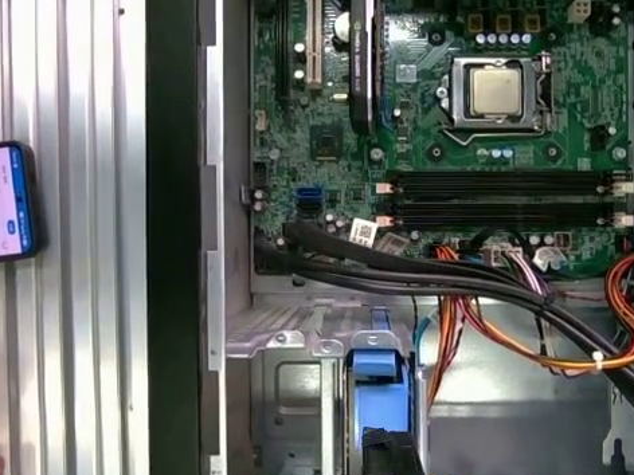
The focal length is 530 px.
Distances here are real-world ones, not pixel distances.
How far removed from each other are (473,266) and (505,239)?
0.194 ft

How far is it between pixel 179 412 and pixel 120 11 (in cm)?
30.1

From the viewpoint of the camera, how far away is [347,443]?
0.208m

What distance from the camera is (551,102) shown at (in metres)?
0.330

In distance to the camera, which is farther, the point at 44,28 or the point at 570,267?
the point at 44,28

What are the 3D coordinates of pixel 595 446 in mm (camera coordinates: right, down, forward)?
(190, 142, 344)

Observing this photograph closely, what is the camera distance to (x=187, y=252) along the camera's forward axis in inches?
7.61

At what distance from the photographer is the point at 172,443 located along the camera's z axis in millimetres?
194

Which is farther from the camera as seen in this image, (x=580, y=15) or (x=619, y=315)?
(x=580, y=15)

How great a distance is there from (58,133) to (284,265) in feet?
0.650

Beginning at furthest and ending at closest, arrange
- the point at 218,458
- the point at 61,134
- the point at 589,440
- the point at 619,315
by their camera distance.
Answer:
the point at 61,134 → the point at 589,440 → the point at 619,315 → the point at 218,458

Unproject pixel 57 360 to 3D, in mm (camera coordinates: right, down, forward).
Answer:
(-181, 86, 382)

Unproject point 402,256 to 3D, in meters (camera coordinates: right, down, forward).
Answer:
(0.044, 0.010, 0.273)

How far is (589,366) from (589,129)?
0.162 meters

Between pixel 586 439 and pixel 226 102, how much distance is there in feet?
1.048

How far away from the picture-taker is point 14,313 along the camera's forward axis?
1.262 ft

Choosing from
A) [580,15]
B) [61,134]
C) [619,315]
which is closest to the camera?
[619,315]

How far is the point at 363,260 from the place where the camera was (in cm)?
27.4

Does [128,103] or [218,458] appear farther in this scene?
[128,103]

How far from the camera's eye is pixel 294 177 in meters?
0.347

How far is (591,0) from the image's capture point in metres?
0.328

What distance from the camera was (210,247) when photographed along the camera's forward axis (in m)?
0.199

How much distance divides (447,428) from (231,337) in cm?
19.7
